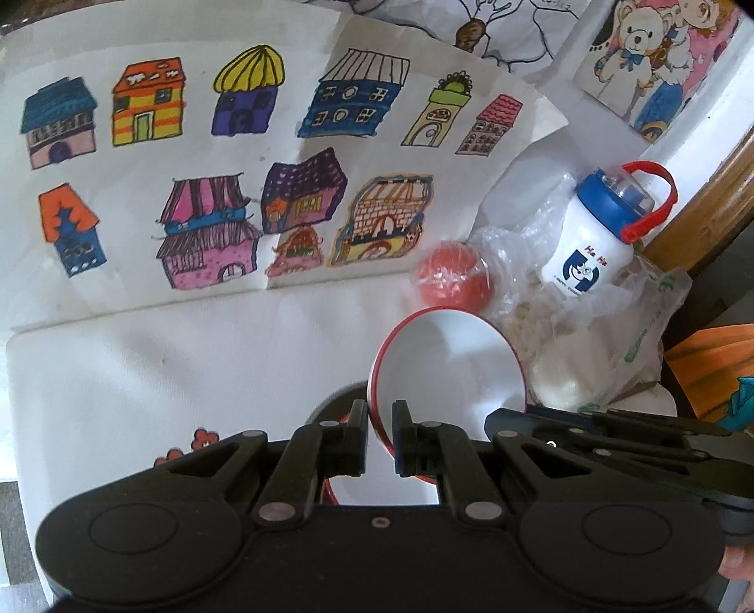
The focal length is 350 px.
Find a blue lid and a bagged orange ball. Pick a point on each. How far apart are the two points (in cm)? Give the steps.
Blue lid: pixel (613, 211), depth: about 27.9 cm
Bagged orange ball: pixel (454, 277), depth: about 28.9 cm
Difference in the image plane: about 18.4 cm
Depth difference = 28.9 - 27.9 = 1.0 cm
Total distance = sqrt(difference in the image plane^2 + depth difference^2) = sqrt(18.4^2 + 1.0^2) = 18.4 cm
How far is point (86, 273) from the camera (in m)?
0.19
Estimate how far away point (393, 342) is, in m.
0.16
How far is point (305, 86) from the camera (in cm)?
15.1
